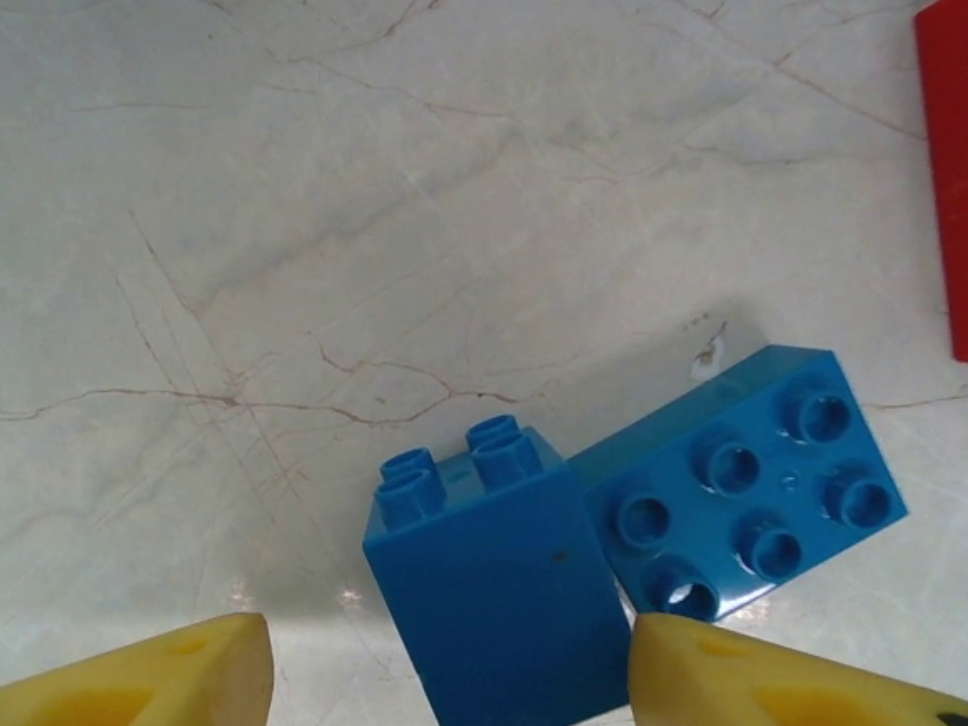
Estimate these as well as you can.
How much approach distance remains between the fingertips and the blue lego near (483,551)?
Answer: approx. 0.6 cm
